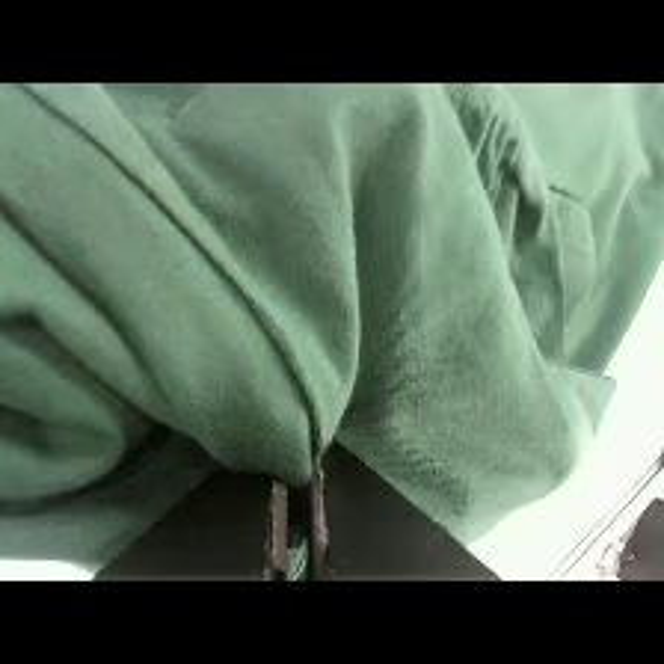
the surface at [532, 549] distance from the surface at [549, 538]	2.5 centimetres.
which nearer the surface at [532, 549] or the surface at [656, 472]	The surface at [532, 549].
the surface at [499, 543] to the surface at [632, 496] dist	24.1 centimetres.
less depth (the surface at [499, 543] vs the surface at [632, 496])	The surface at [499, 543].
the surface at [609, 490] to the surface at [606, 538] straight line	5.3 centimetres.
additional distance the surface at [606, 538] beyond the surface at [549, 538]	9.4 centimetres.
